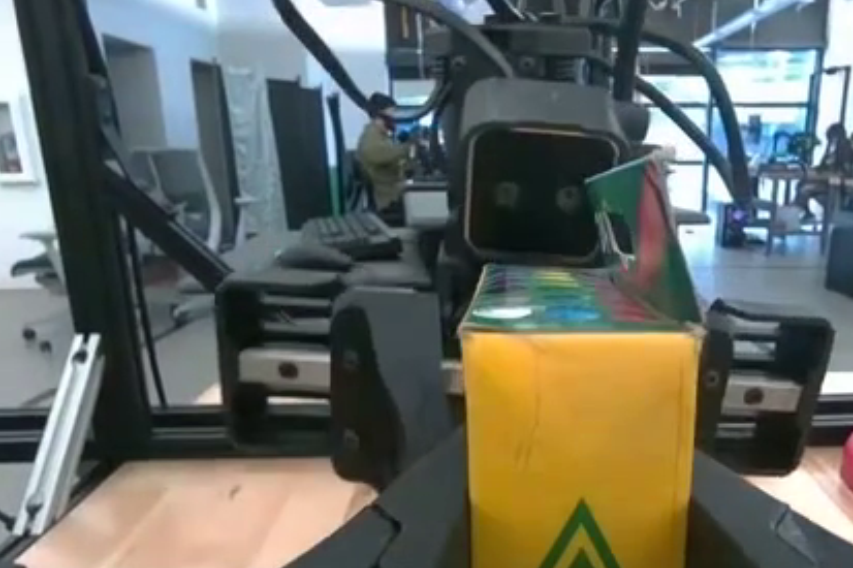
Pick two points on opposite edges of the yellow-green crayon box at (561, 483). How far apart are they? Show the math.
Physical span ~ 2.6 cm
Edge pixels: (469, 483), (688, 483)
Apparent span = 688 - 469 = 219 px
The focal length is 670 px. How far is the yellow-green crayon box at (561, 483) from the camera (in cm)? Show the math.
Depth = focal length * physical span / apparent span = 670 * 2.6 / 219 = 8.0 cm
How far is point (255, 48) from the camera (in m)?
4.871
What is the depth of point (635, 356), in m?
0.076
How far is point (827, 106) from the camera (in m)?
4.808
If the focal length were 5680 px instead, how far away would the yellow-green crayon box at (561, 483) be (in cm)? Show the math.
Depth = focal length * physical span / apparent span = 5680 * 2.6 / 219 = 67.4 cm
